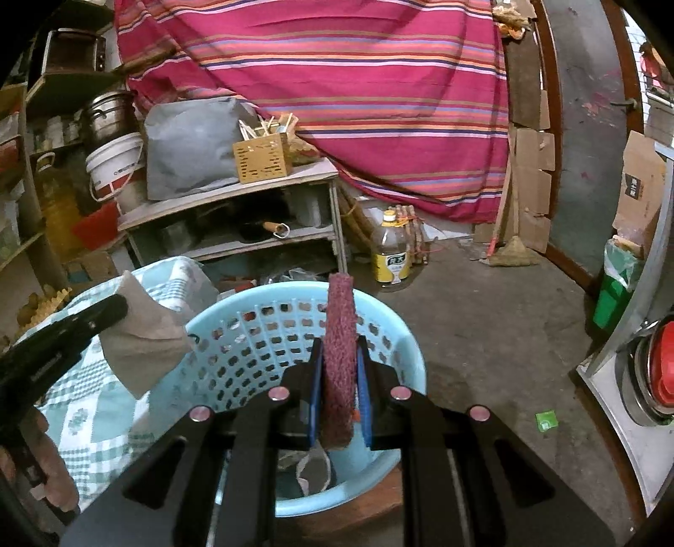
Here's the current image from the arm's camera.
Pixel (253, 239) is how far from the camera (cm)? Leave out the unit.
82.3

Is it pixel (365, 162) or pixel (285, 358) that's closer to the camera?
pixel (285, 358)

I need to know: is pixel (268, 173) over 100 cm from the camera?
no

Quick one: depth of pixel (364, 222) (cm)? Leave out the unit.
109.7

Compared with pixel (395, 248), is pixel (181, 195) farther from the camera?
no

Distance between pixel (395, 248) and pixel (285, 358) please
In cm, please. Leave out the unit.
78.4

